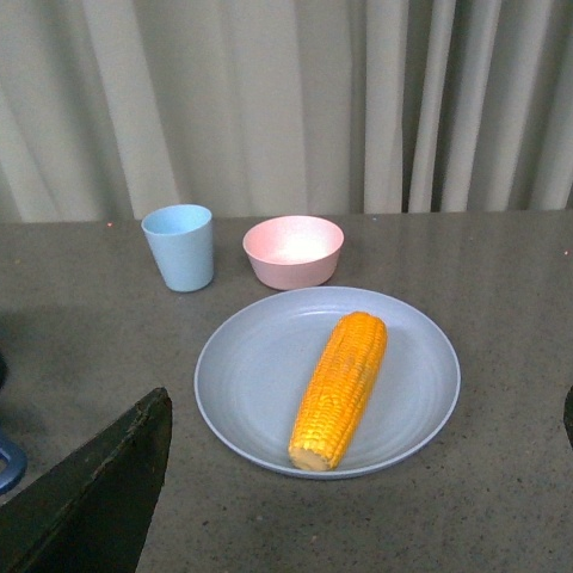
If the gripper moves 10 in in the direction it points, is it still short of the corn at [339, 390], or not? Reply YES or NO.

NO.

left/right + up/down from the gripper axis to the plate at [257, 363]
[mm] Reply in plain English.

The sideways and vertical offset from the gripper's axis to the plate at [257, 363] is 73 mm to the left and 206 mm down.

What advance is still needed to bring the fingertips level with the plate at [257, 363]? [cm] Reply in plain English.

Along the gripper's pointing direction, the plate at [257, 363] lies ahead of the fingertips by 27 cm.

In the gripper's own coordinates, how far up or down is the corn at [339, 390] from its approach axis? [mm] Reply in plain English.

The gripper's vertical error to the corn at [339, 390], expressed in its own frame, is 170 mm down.

